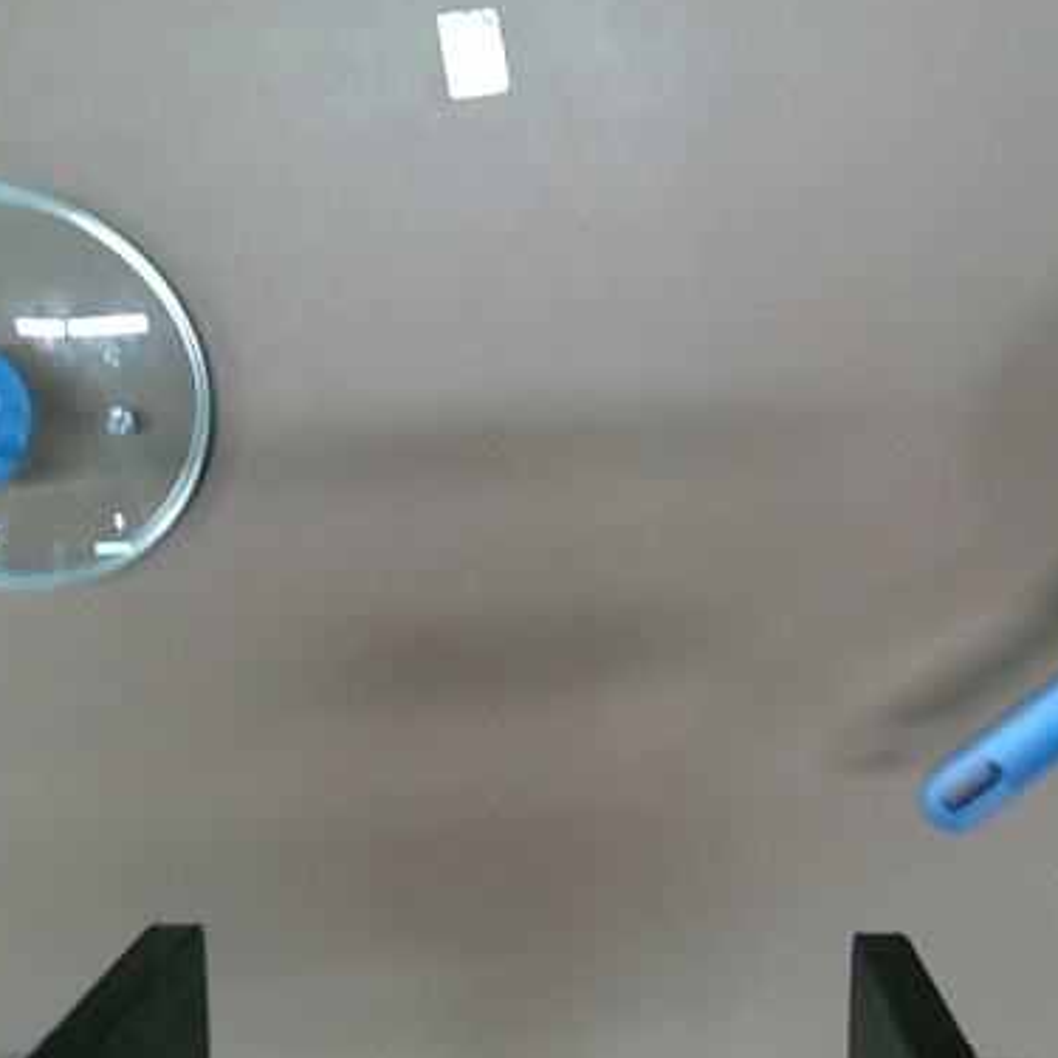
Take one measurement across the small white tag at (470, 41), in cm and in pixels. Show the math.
Physical size ≈ 3.4 cm
Opposite edges: (465, 8), (480, 97)
Size in the image = √((480 − 465)² + (97 − 8)²) = 90 px
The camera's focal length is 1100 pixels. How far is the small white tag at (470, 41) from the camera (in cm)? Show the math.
Depth = focal length × physical size / size in the image = 1100 × 3.4 / 90 = 41.6 cm
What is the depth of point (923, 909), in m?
0.57
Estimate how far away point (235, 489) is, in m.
0.48
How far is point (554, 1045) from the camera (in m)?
0.58
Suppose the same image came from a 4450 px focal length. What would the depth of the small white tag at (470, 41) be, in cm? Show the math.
Depth = focal length × physical size / size in the image = 4450 × 3.4 / 90 = 168.1 cm
